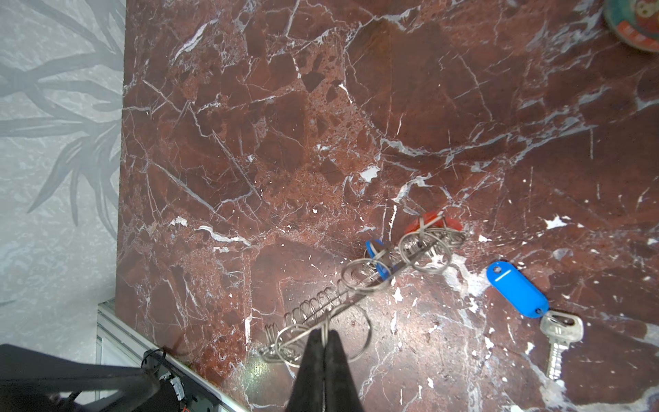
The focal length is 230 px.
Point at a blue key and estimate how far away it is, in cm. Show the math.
Pixel: (506, 278)
Endpoints: (507, 299), (527, 279)
Apparent size = √((527 - 507)² + (299 - 279)²) = 28 px
Real size ≈ 2.3 cm
Distance from the camera = focal length · real size / apparent size = 230 · 2.3 / 28 = 18.9 cm
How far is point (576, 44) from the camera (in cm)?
17.8
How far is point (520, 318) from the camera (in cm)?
19.7
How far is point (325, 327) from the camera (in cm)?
9.9
